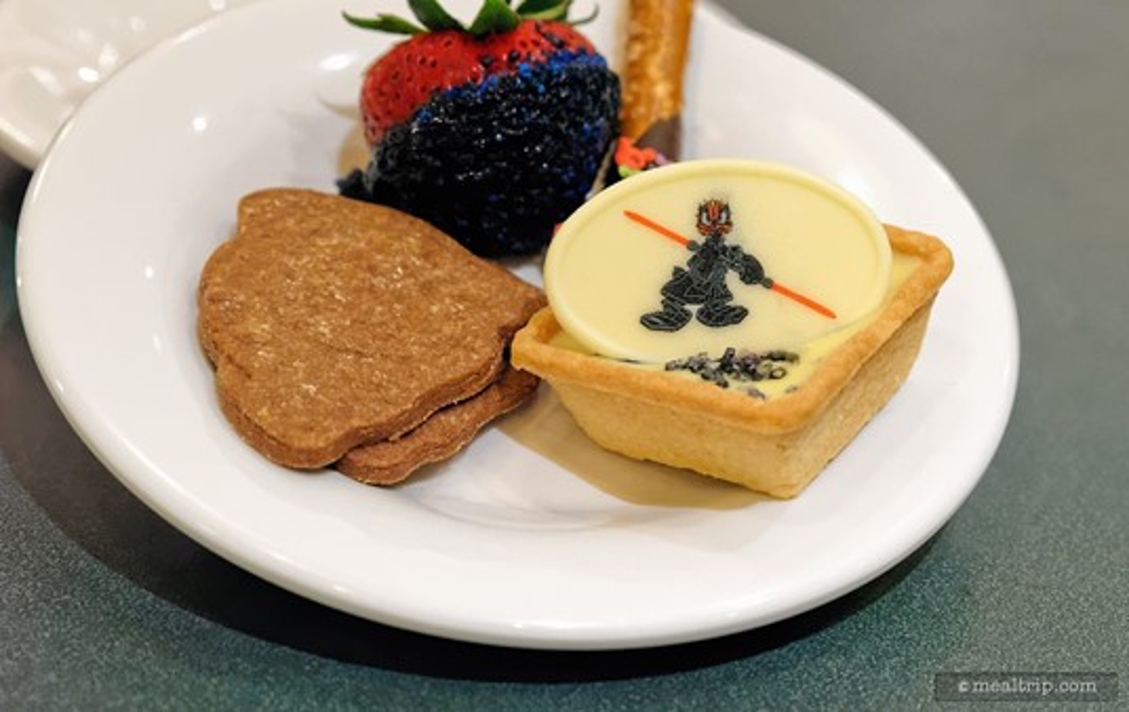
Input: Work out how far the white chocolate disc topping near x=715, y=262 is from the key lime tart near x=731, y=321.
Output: About 12 mm.
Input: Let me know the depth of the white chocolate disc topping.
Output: About 289 mm.
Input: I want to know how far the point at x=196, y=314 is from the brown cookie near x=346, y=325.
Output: About 23 mm.
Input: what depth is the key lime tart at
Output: About 281 mm.
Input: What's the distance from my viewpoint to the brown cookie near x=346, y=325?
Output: About 289 mm.
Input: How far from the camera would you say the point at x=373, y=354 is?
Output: About 285 mm.
